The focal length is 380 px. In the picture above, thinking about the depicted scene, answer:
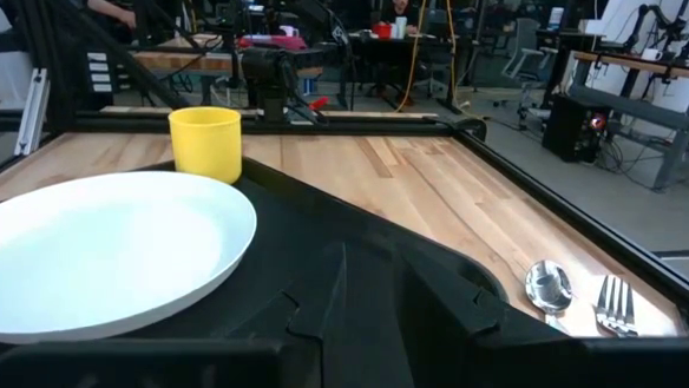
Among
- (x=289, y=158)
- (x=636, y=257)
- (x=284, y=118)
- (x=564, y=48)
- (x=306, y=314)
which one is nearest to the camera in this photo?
(x=306, y=314)

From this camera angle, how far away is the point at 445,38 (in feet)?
12.05

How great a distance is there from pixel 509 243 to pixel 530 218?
0.08m

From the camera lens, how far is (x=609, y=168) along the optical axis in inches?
120.20

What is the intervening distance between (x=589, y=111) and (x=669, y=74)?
0.57m

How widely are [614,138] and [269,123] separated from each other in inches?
139.22

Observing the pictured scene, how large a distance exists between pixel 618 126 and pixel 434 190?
10.800 feet

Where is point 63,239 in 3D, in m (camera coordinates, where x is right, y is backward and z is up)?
(-0.279, -0.374, -0.046)

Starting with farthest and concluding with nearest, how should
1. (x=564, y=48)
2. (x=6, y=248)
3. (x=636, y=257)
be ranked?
(x=564, y=48) > (x=636, y=257) > (x=6, y=248)

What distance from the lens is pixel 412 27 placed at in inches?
140.45

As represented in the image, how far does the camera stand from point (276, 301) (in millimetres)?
71

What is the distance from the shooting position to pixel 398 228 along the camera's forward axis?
0.41 metres

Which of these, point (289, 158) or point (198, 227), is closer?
point (198, 227)

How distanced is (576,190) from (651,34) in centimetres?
161.4

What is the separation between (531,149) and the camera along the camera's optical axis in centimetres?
335.6

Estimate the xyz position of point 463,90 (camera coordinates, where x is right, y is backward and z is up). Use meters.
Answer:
(1.490, -4.849, 1.304)

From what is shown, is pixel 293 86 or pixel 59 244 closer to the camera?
pixel 59 244

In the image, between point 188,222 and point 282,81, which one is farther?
point 282,81

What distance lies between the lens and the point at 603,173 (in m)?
2.94

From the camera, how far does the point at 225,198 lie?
42.6cm

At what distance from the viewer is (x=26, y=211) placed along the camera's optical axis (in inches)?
15.18

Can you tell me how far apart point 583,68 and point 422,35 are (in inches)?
58.31

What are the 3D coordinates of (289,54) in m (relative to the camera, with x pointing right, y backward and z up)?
(-0.095, -0.662, 0.240)
